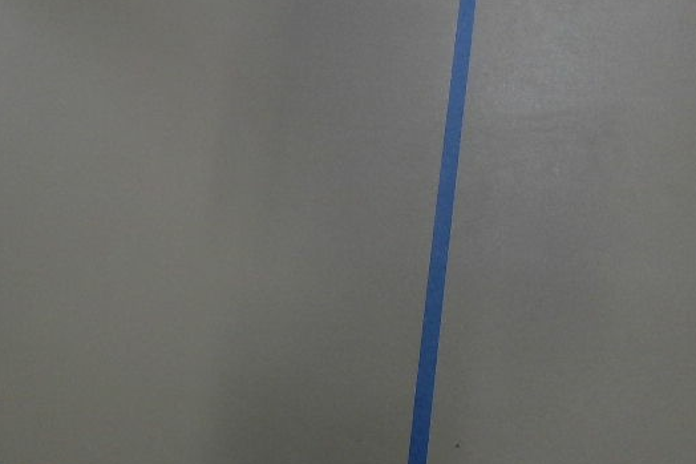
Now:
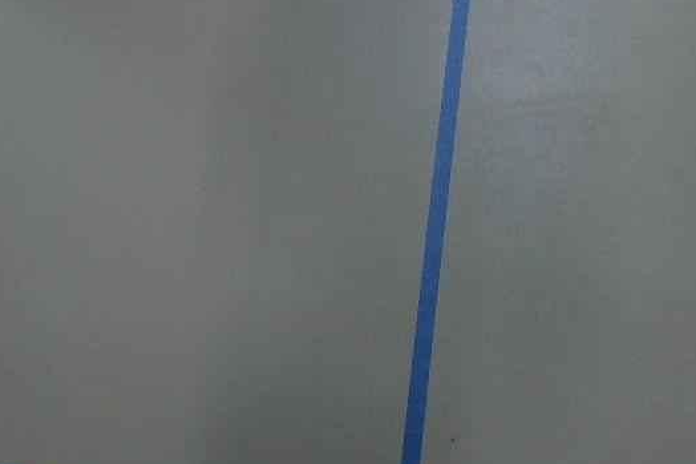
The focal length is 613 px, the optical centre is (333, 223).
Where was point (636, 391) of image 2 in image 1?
[636, 399]
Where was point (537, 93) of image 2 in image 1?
[539, 109]
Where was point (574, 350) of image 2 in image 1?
[575, 359]
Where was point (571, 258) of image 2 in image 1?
[573, 269]
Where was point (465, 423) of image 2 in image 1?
[469, 429]
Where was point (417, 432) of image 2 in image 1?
[423, 438]
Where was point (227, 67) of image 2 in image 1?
[239, 83]
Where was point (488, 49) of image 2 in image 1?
[491, 66]
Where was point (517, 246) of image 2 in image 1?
[520, 257]
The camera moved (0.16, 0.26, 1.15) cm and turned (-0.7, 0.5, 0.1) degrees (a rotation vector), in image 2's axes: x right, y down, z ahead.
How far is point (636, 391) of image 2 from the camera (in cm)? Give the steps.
Match in image 1: (636, 399)
Lens distortion: small
Without the rotation = (636, 399) rotated by (0.7, -0.5, -0.1) degrees = (629, 390)
Shift in x = 629 - 636 = -7 px, too small to triangulate
Depth by eye: about 32.2 cm
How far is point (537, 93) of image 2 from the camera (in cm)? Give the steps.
Match in image 1: (539, 109)
Lens distortion: small
Without the rotation = (539, 109) rotated by (0.7, -0.5, -0.1) degrees = (533, 101)
Shift in y = 101 - 93 = 8 px, too small to triangulate
Depth by eye: about 36.2 cm
